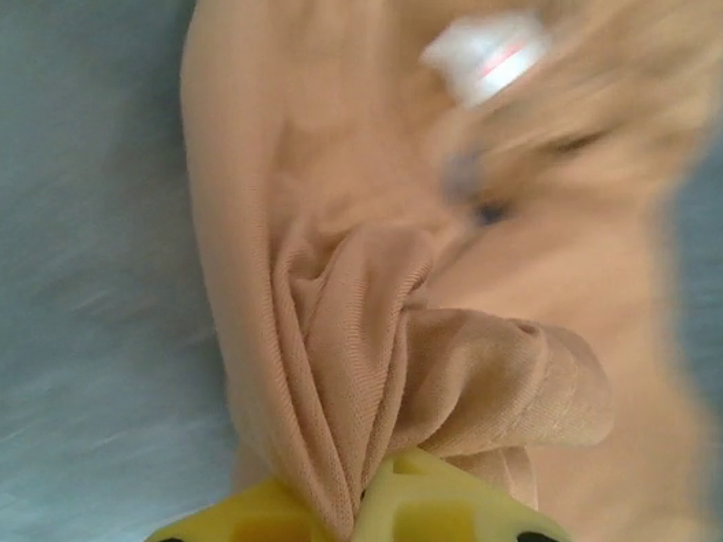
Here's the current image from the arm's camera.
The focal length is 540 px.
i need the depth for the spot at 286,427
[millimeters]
Around 77 millimeters

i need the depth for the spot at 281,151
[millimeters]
Around 189 millimeters

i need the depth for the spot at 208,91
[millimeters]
Around 163 millimeters

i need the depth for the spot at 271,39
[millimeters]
Around 185 millimeters

